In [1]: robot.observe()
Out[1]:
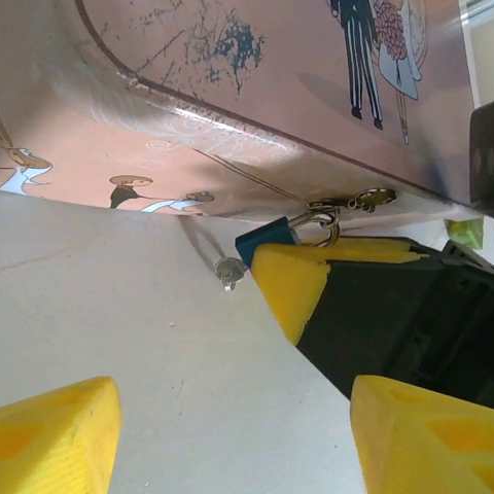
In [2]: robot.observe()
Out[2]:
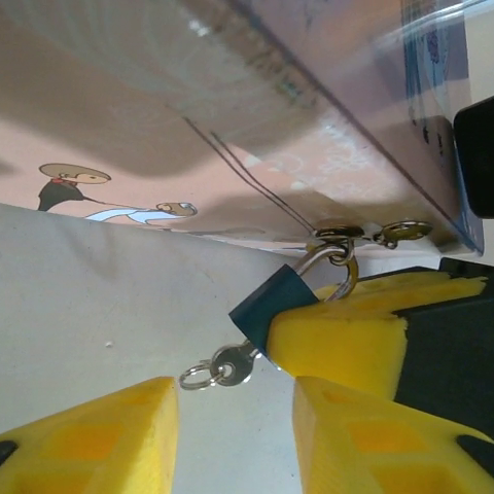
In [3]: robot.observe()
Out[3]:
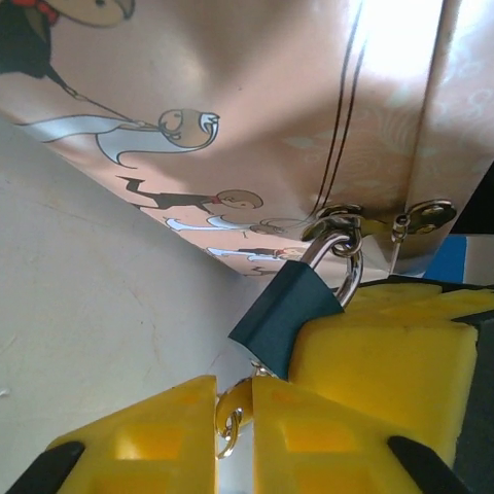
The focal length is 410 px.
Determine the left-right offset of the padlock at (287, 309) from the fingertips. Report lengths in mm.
12 mm to the right.
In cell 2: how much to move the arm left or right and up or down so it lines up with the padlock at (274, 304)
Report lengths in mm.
13 mm to the right, then 1 mm up.
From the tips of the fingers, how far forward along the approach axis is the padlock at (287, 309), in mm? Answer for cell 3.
10 mm.
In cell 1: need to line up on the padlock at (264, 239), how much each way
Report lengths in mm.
13 mm to the right, then 0 mm up.
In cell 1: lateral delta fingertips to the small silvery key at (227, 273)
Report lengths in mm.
2 mm to the left.
